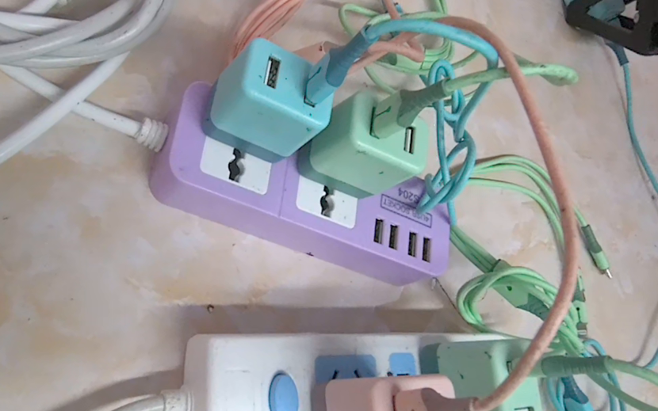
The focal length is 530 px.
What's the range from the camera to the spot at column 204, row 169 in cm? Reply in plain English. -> The spot at column 204, row 169 is at a depth of 22.9 cm.
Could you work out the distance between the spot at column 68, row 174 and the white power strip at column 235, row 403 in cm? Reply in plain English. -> The real-world distance between the spot at column 68, row 174 and the white power strip at column 235, row 403 is approximately 11.9 cm.
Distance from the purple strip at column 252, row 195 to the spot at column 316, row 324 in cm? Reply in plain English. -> The actual distance between the spot at column 316, row 324 and the purple strip at column 252, row 195 is close to 7.8 cm.
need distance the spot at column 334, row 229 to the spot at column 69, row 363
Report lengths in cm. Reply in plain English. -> The spot at column 334, row 229 and the spot at column 69, row 363 are 13.3 cm apart.
